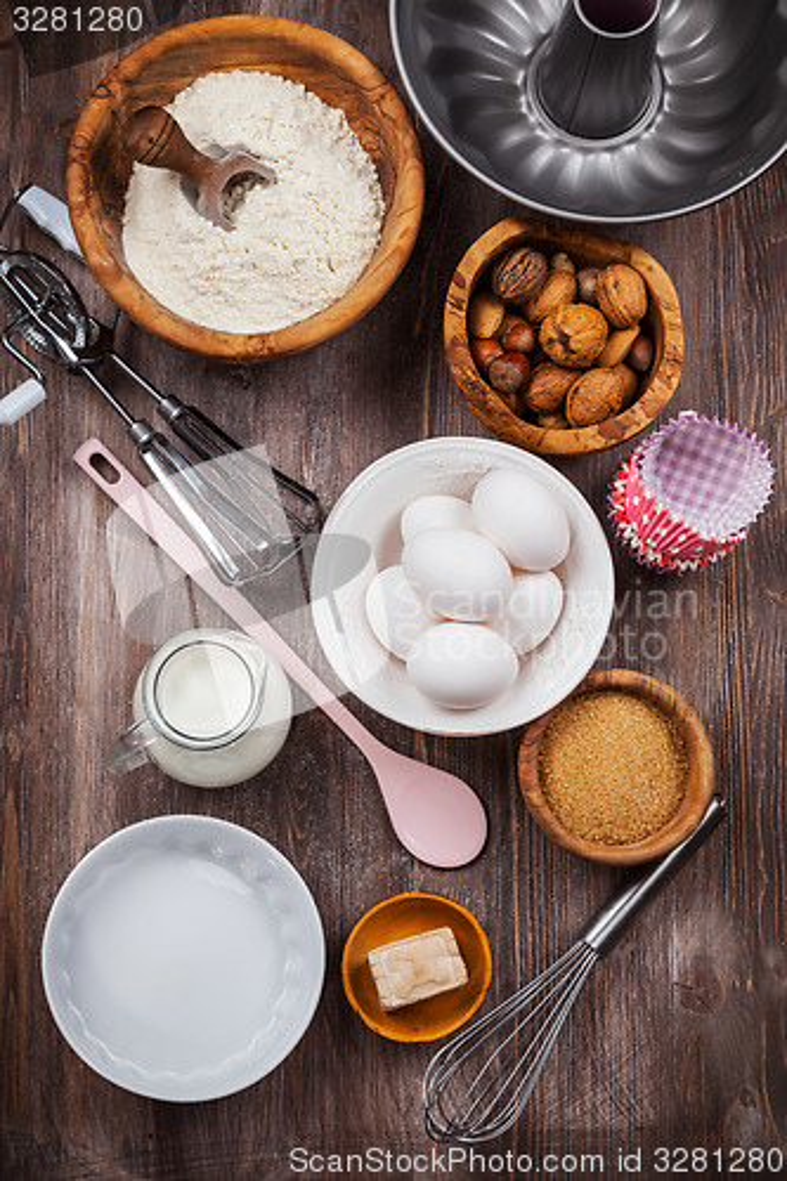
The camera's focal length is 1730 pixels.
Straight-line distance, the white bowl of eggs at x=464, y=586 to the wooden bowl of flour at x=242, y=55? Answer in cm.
It comes to 32.4 cm.
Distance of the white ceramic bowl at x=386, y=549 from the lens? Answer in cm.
I'd estimate 94.8 cm.
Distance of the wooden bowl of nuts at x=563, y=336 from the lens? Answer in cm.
About 92.8 cm from the camera.
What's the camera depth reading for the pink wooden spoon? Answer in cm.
Estimated at 97.4 cm.
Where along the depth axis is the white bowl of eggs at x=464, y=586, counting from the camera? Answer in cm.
Roughly 88.6 cm from the viewpoint.
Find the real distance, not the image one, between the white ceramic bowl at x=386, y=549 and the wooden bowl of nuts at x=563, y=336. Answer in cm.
About 15.0 cm, straight-line.
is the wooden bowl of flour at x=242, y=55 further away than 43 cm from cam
Yep.
